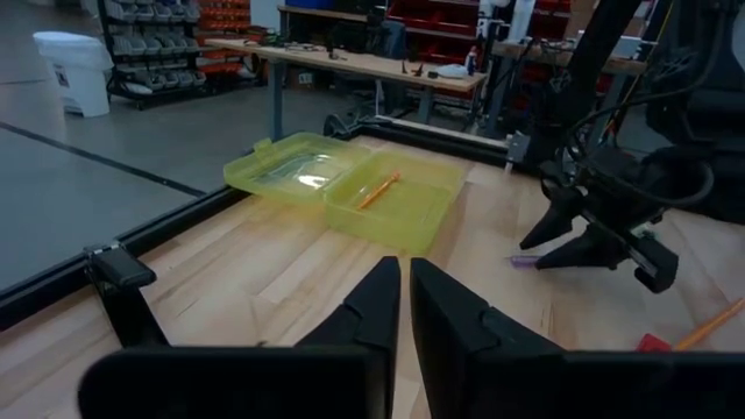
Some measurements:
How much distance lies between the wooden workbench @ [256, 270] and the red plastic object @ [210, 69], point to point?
439.5 centimeters

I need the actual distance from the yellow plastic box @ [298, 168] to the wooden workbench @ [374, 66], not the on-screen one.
189.4 centimeters

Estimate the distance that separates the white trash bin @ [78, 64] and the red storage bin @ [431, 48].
297.6 centimeters

